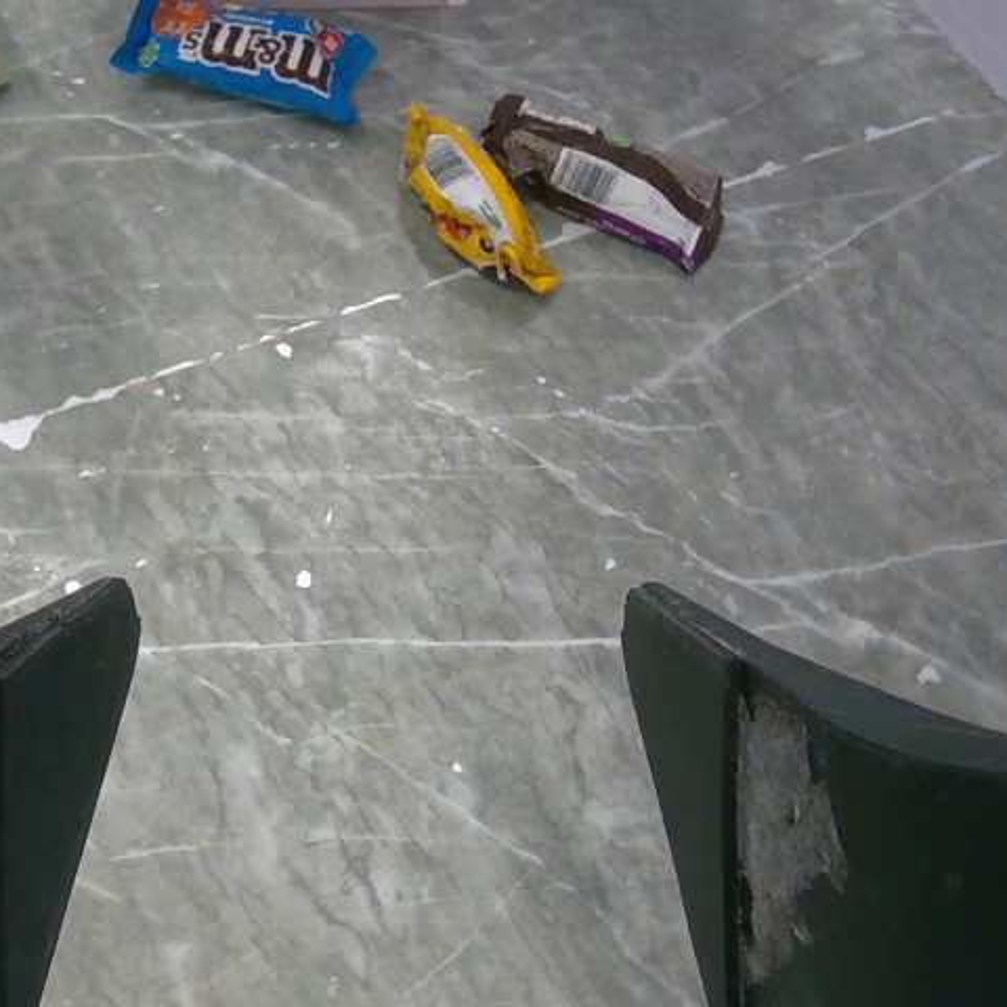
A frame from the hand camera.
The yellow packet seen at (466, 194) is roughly 39 mm across.
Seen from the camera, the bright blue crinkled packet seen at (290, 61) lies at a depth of 421 mm.
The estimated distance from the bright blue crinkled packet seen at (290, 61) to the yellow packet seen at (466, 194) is 128 mm.
